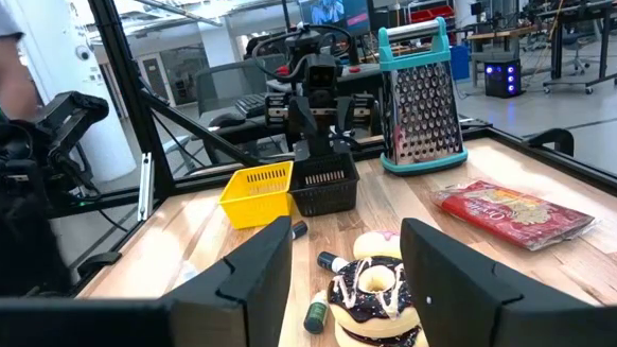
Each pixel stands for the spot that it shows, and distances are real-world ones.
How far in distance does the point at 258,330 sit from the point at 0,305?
4.4cm

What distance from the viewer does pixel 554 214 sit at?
394 millimetres

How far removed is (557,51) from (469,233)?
5.564 meters

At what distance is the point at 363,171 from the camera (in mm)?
693

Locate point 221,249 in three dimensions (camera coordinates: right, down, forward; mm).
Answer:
(-127, 111, 509)

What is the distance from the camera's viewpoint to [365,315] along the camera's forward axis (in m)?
0.255

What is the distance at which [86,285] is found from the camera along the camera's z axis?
1.600 ft

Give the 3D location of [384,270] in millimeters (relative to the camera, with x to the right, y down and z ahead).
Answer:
(65, 83, 295)

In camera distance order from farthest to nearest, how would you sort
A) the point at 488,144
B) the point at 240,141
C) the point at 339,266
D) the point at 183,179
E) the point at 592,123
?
the point at 592,123
the point at 240,141
the point at 183,179
the point at 488,144
the point at 339,266

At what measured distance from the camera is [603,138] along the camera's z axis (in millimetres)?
2793

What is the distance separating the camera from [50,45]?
322.3 centimetres

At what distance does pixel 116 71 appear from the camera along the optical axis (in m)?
0.685

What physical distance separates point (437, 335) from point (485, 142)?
0.721m

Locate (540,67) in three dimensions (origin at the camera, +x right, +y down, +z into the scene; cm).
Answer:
(355.1, -162.5, 519.5)

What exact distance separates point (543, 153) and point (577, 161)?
0.206 feet

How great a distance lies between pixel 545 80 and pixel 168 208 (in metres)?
5.818

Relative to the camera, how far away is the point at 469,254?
3.03 inches

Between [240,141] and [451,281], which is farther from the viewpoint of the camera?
[240,141]

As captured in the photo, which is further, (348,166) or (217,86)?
(217,86)

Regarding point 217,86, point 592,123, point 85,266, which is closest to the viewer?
point 85,266

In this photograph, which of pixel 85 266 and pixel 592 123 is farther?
pixel 592 123

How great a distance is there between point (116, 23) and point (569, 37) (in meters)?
6.038

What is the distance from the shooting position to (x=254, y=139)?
3.720 ft
